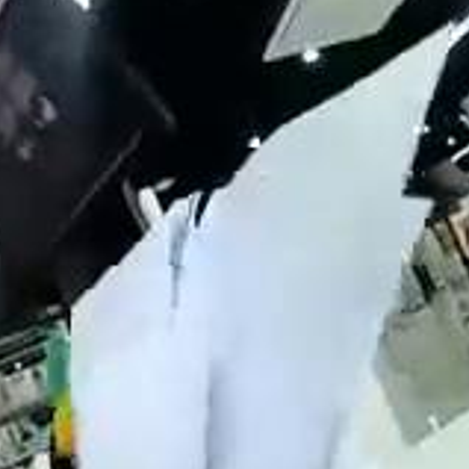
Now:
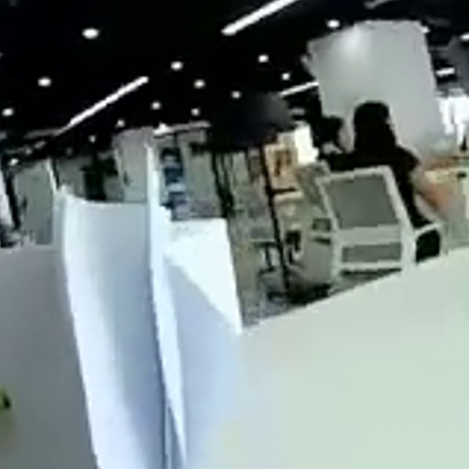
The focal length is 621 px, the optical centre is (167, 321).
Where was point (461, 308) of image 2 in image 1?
out of view
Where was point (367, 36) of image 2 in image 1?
out of view
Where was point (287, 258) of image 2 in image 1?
out of view
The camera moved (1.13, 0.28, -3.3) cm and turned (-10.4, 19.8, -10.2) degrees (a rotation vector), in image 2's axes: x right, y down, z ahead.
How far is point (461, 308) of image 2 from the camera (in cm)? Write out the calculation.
Match in image 1: out of view, so can't triangulate
Depth by eye ≈ 74.7 cm
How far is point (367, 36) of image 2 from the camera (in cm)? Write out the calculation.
Match in image 1: out of view, so can't triangulate
Depth by eye ≈ 527.4 cm
